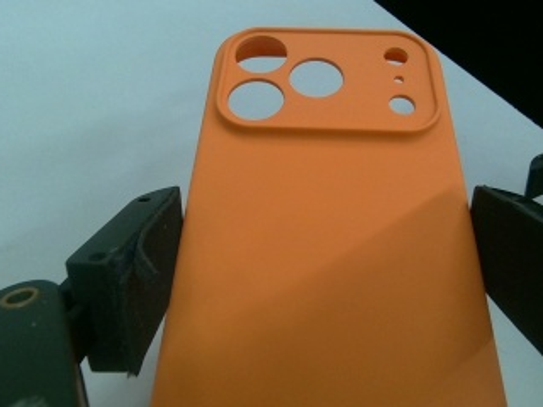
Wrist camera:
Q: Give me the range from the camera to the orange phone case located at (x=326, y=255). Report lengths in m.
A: 0.080 m
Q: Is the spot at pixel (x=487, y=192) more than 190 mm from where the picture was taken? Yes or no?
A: no
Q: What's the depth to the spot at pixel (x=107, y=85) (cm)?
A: 20.6 cm
